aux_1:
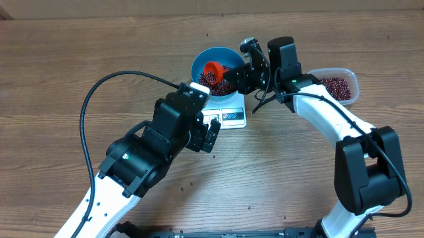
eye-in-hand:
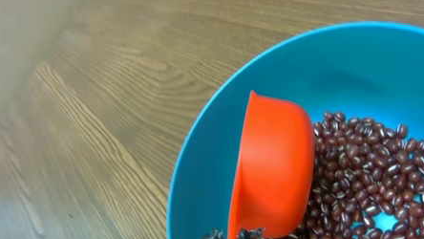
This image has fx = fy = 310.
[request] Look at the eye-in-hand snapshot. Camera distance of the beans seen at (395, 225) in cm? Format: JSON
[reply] {"estimate_cm": 15}
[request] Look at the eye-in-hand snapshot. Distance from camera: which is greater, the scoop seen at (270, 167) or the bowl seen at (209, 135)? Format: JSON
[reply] {"estimate": "bowl"}
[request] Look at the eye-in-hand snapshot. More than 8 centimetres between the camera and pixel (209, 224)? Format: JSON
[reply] {"estimate": true}
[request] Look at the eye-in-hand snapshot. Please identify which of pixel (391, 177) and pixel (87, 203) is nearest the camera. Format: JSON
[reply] {"estimate": "pixel (391, 177)"}
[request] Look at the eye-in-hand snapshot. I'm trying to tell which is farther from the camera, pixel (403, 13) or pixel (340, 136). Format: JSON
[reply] {"estimate": "pixel (403, 13)"}
